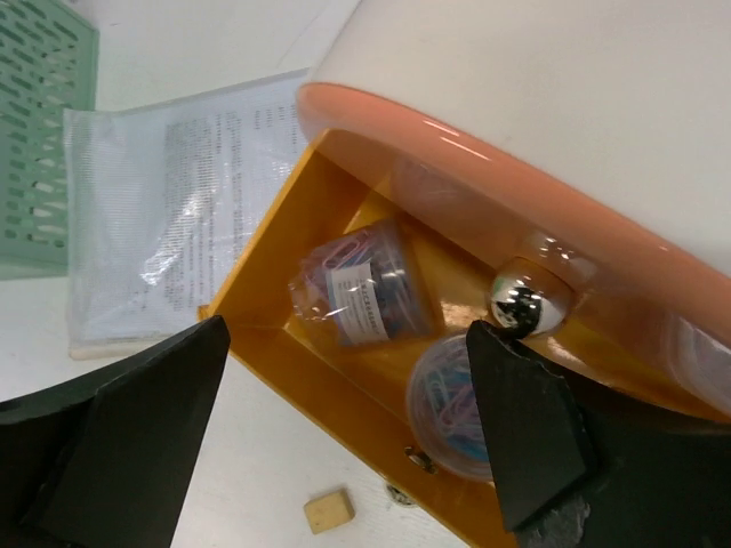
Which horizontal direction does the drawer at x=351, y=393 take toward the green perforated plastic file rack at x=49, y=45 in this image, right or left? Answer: Left.
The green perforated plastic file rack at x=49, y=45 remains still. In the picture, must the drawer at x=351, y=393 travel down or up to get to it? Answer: Up.
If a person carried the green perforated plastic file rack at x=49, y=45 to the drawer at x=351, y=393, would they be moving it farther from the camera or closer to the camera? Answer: Closer.
